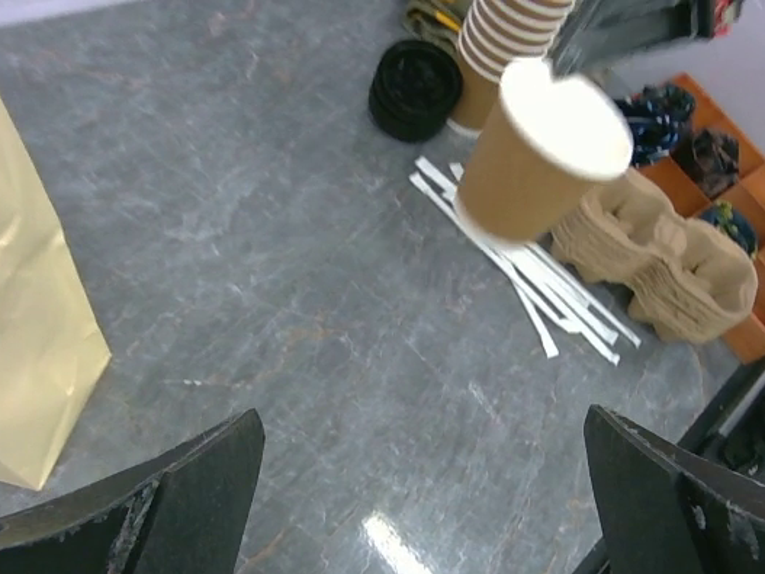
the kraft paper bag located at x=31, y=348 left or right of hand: left
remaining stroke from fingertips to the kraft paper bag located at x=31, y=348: 11.2 cm
